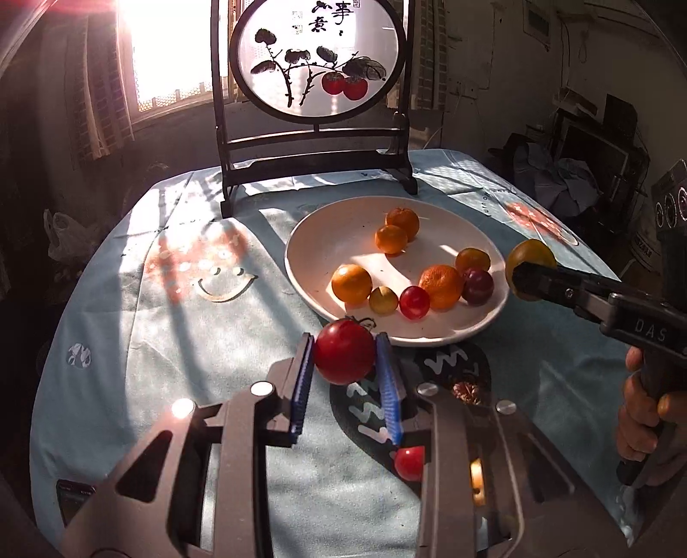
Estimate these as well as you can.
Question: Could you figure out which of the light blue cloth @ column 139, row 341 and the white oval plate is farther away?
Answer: the white oval plate

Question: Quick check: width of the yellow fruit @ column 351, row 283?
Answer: approximately 3.8 centimeters

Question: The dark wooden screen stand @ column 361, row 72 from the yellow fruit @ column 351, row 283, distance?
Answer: approximately 37.4 centimeters

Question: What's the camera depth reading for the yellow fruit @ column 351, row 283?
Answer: approximately 24.1 centimeters

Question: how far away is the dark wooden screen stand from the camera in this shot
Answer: approximately 35.9 centimeters

